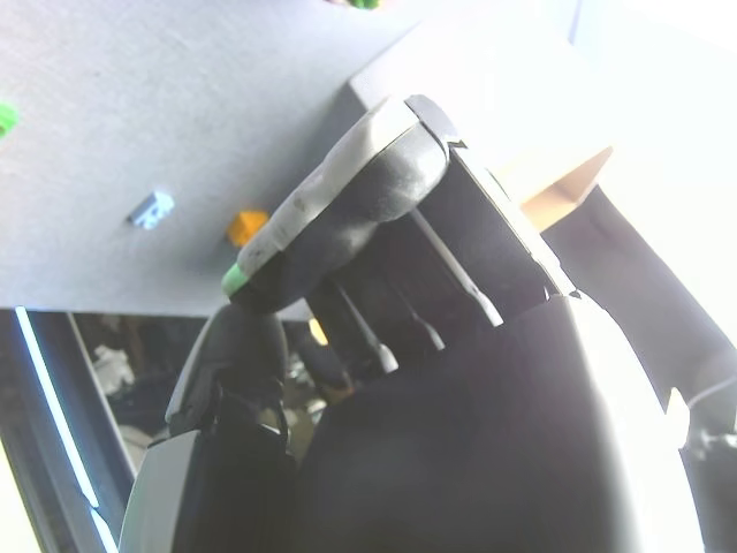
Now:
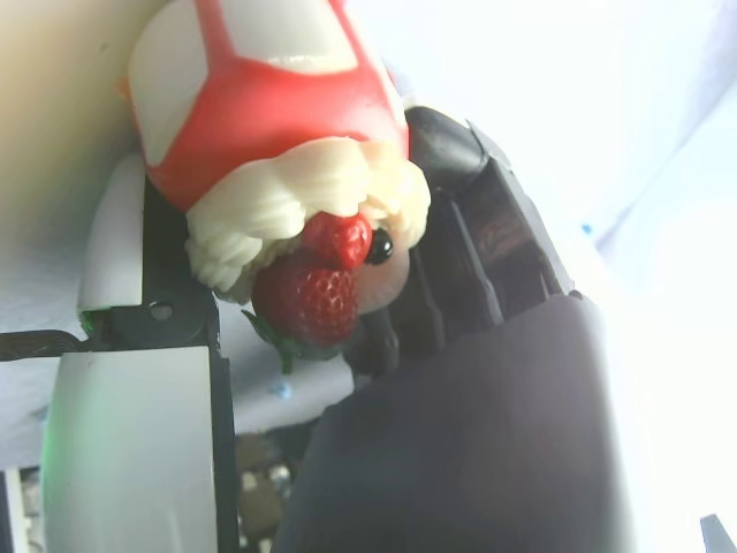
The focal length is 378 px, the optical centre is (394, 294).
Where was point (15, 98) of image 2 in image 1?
out of view
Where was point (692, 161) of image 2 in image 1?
out of view
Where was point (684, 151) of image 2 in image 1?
out of view
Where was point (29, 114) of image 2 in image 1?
out of view
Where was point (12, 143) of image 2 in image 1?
out of view
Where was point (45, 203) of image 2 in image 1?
out of view
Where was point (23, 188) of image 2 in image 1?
out of view
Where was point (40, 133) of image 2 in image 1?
out of view
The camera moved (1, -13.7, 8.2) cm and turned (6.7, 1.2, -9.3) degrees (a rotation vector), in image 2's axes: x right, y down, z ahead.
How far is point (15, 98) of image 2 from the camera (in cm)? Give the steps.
Same point in image 1: out of view, so can't triangulate
Estimated depth ≈ 8.0 cm
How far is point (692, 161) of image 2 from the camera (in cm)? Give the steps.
Same point in image 1: out of view, so can't triangulate
Estimated depth ≈ 27.3 cm
